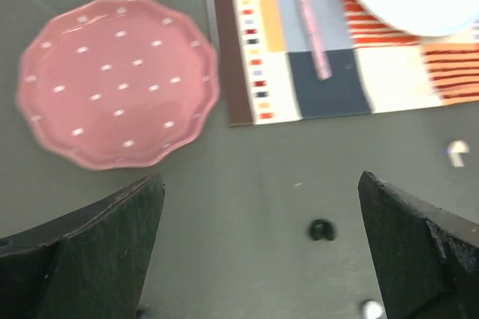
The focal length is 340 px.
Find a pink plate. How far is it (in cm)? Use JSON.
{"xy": [118, 82], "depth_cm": 36.1}
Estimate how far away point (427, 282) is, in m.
0.088
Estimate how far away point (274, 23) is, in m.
0.423
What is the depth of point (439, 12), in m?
0.443
